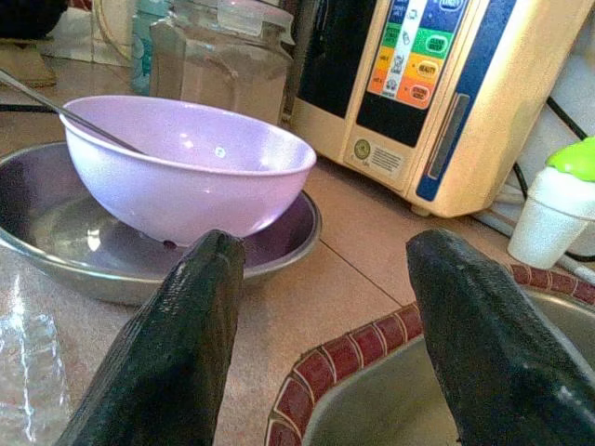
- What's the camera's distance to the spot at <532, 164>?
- about 0.388 m
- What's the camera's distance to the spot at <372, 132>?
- about 0.346 m
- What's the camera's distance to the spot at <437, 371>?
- about 0.088 m
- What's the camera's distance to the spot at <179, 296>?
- about 0.069 m
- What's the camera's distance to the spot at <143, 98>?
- about 0.260 m
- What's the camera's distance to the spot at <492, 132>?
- about 0.287 m
